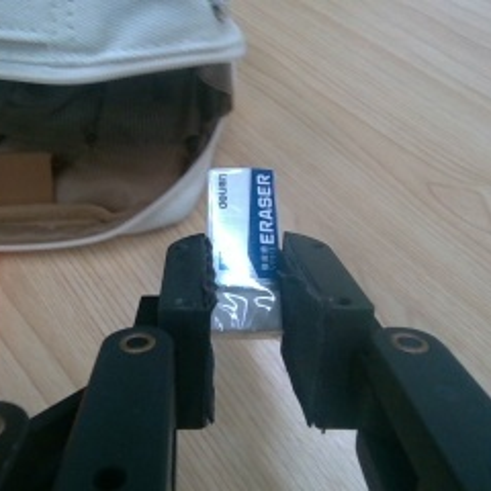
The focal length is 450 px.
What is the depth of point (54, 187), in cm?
17.4
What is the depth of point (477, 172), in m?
0.179
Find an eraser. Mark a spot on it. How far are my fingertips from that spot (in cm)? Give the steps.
Where the fingertips would meet: at (241, 270), depth: about 11.2 cm
Eraser: at (244, 250), depth: about 9.2 cm
Forward = object depth - fingertip depth = 9.2 - 11.2 = -2.0 cm
Right of the fingertips: about -0.1 cm
Down from the fingertips: about -0.5 cm
Total distance = sqrt(forward^2 + right^2 + down^2) = sqrt((-2.0)^2 + (-0.1)^2 + (-0.5)^2) = 2.1 cm
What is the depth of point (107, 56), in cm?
11.9
